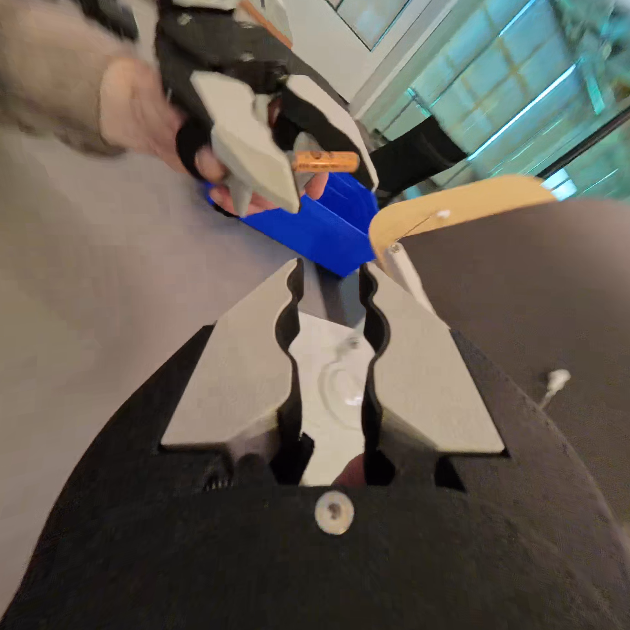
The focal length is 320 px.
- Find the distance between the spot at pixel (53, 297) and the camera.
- Close to 27.2 cm.
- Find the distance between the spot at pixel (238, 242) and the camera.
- Close to 45.0 cm.
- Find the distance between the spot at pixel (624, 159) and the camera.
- Close to 408.7 cm.
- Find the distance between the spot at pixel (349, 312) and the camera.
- Close to 53.5 cm.
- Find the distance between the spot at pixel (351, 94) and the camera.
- Close to 464.3 cm.
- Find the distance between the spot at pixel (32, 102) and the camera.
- Close to 23.4 cm.
